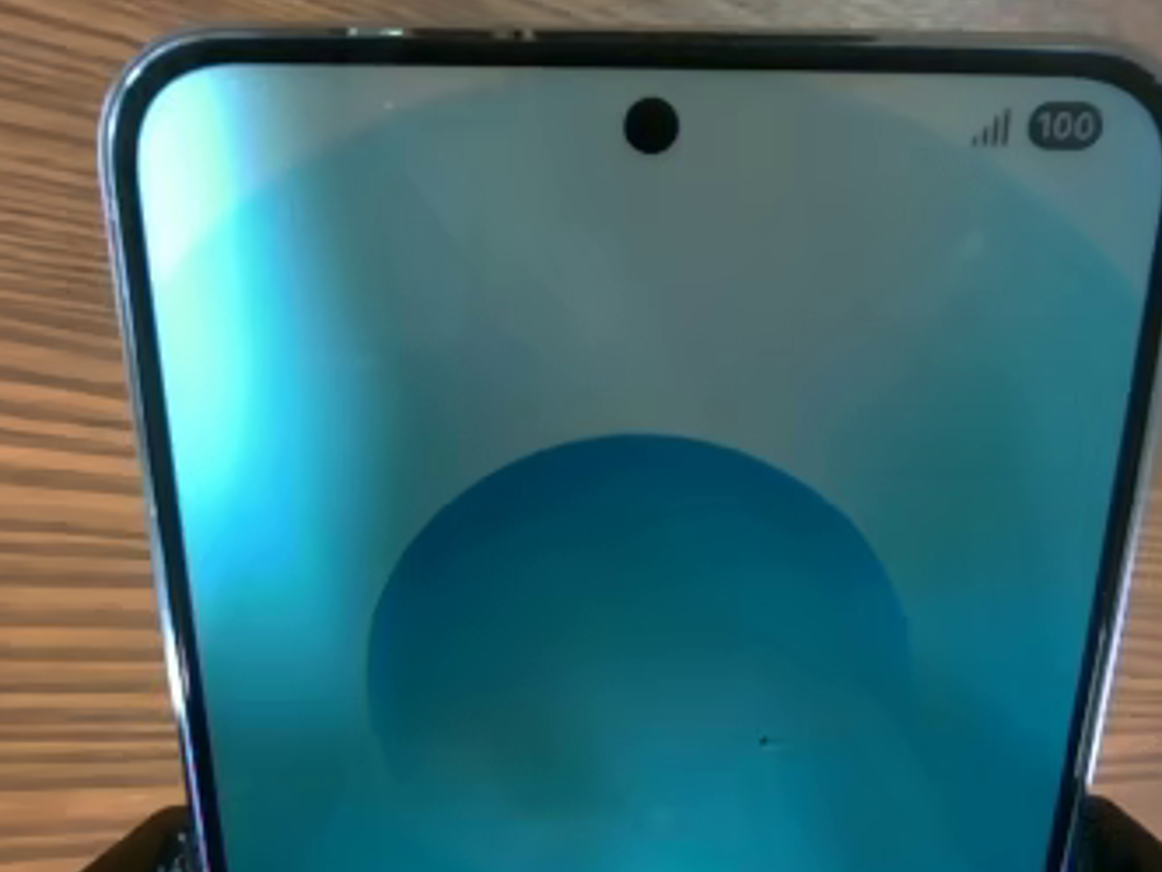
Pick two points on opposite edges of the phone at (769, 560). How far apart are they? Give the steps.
Real span ≈ 6.8 cm
Edge pixels: (159, 560), (1125, 560)
Apparent span = 1125 - 159 = 966 px
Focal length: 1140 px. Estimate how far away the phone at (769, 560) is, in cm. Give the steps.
Distance from the camera = focal length · real span / apparent span = 1140 · 6.8 / 966 = 8.0 cm
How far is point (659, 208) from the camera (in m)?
0.07
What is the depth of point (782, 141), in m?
0.07
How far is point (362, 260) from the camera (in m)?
0.07
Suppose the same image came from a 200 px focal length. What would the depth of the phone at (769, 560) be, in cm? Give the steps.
Distance from the camera = focal length · real span / apparent span = 200 · 6.8 / 966 = 1.4 cm
